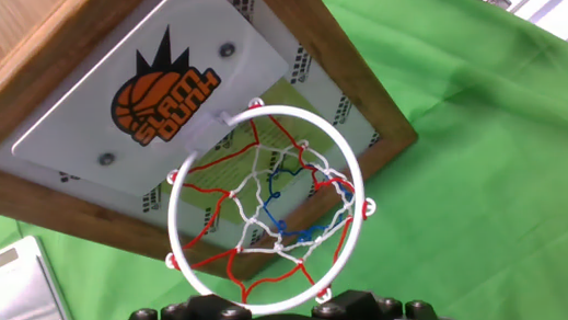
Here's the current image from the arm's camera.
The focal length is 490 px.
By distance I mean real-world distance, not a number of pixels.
The point at x=166, y=238 and the point at x=427, y=73 are three hundred four millimetres apart.
The distance separating the point at x=396, y=13 and the point at x=526, y=60 is roughly one hundred thirty-six millimetres.
The distance of the point at x=19, y=178 from the point at x=374, y=251 is about three hundred forty-eight millimetres.
Looking through the camera, the point at x=166, y=238 is about four hundred thirty-three millimetres away.
